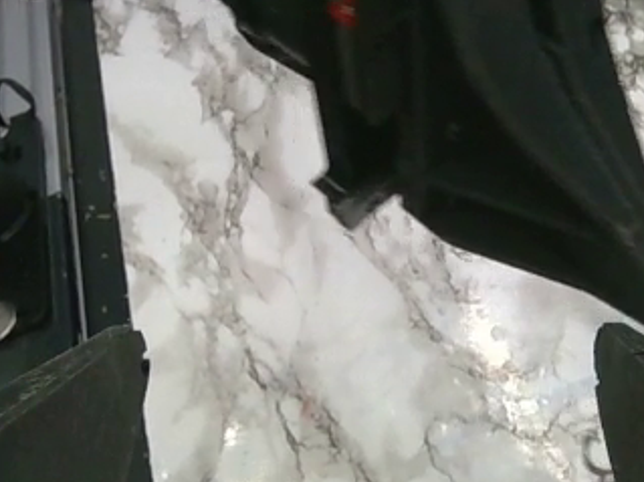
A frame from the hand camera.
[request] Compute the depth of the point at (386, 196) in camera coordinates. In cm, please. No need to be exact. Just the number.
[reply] 23
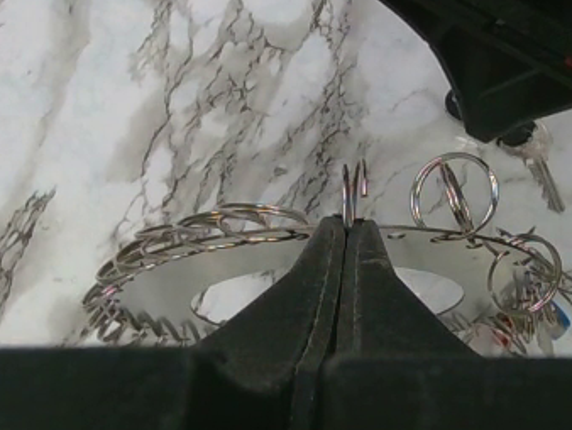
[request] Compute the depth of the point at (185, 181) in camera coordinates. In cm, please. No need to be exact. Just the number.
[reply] 35
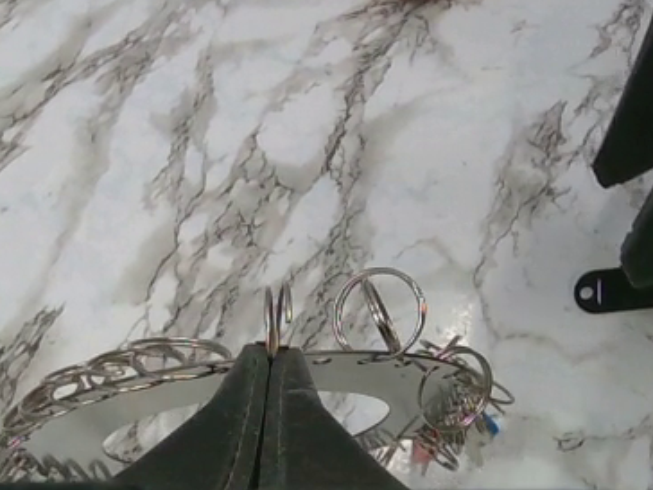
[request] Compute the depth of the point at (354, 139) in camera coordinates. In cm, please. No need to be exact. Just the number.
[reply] 42
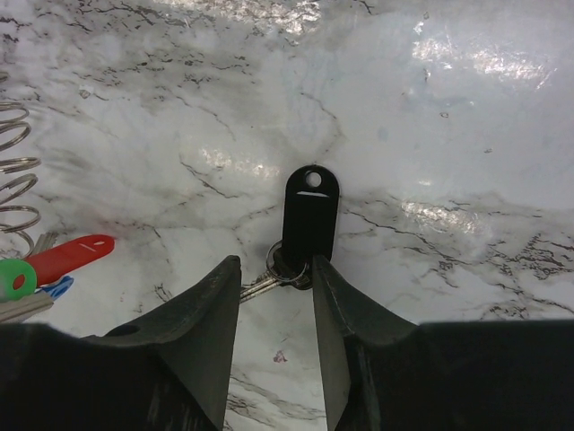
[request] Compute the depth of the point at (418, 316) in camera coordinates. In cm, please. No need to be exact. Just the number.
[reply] 16
